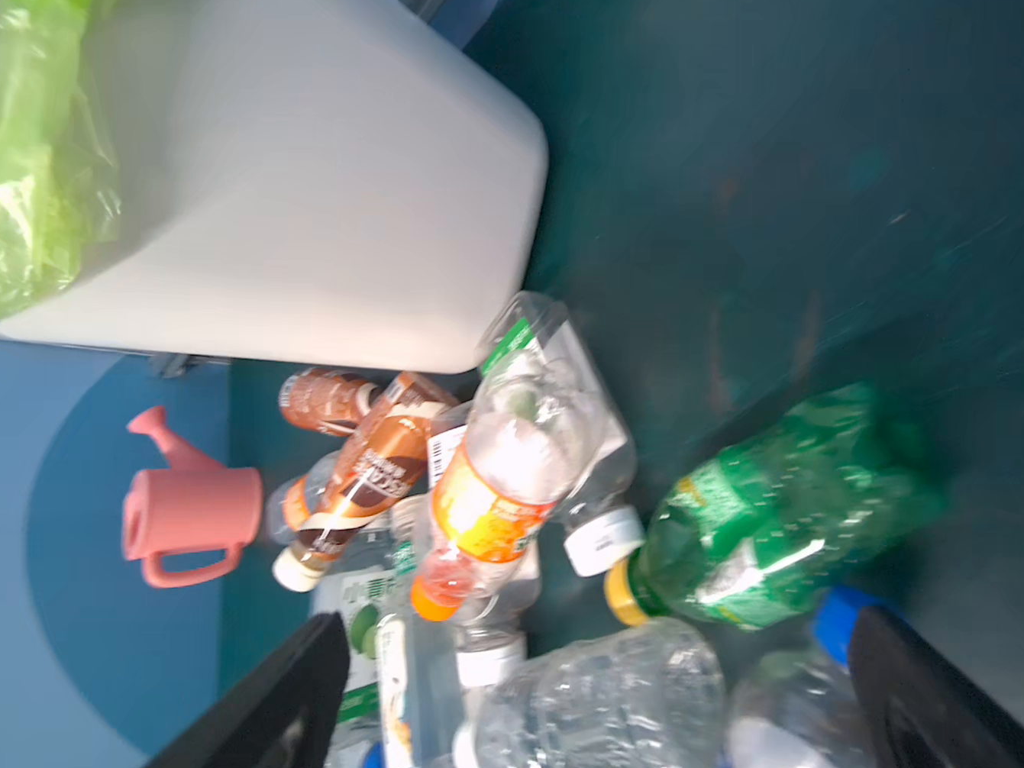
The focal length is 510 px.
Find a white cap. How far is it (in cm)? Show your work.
Location: (604, 540)
Edge pixels: (569, 560), (642, 523)
Span in pixels = sqrt((642 - 569)^2 + (560 - 523)^2) = 82 px
Actual span ≈ 4.1 cm
Depth = focal length * actual span / span in pixels = 510 * 4.1 / 82 = 25.5 cm
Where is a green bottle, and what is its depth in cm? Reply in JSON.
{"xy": [812, 496], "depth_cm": 19.0}
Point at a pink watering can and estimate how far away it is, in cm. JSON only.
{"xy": [192, 505], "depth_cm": 59.7}
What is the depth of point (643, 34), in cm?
34.4
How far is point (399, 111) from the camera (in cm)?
27.7
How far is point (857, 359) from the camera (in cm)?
22.9
